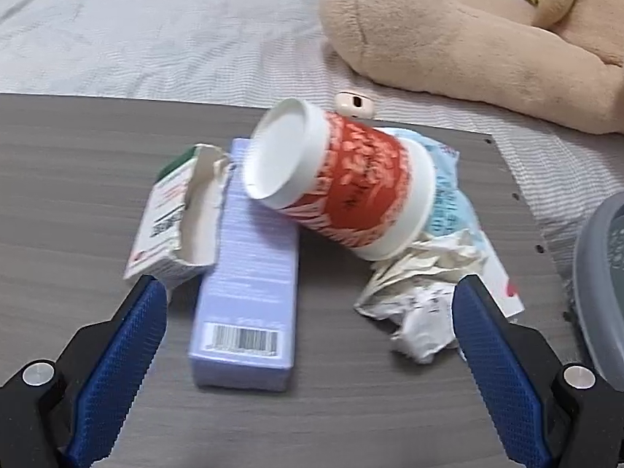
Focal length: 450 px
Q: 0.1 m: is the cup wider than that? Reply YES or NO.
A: NO
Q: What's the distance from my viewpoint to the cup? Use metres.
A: Approximately 0.203 m
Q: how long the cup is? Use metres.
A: Approximately 0.099 m
